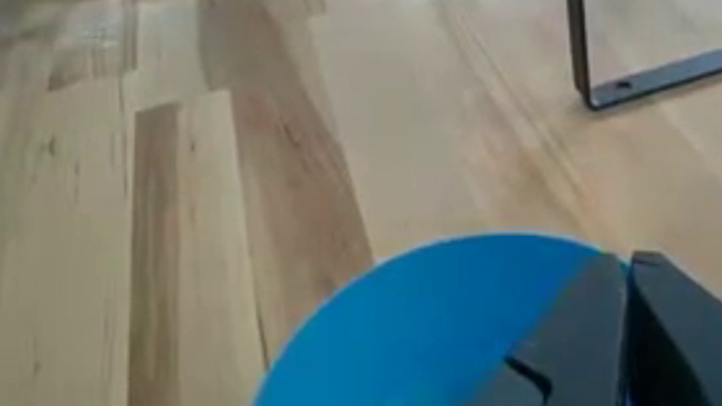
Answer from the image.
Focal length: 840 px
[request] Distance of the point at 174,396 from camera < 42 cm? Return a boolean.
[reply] true
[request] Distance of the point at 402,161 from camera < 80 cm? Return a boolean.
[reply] true
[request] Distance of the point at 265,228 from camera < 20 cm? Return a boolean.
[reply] false
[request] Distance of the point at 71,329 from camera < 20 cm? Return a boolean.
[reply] false
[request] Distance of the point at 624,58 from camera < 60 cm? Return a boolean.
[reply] true
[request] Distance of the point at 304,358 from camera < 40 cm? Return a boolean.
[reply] true
